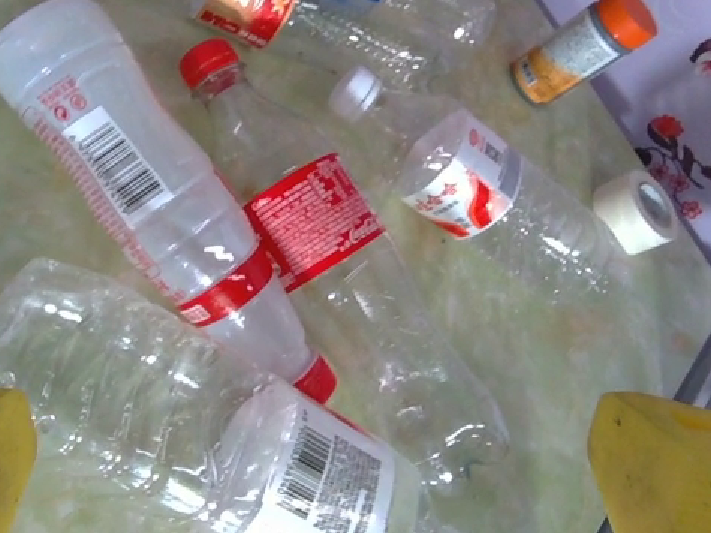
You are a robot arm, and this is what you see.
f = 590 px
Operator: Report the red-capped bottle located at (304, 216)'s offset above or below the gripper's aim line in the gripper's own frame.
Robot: Down: 6.2 cm.
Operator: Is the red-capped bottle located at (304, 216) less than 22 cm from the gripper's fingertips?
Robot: Yes.
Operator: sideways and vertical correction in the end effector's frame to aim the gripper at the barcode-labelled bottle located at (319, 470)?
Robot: Right: 0.3 cm / down: 11.3 cm.
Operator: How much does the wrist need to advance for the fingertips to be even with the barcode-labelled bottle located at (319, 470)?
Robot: About 6.6 cm.
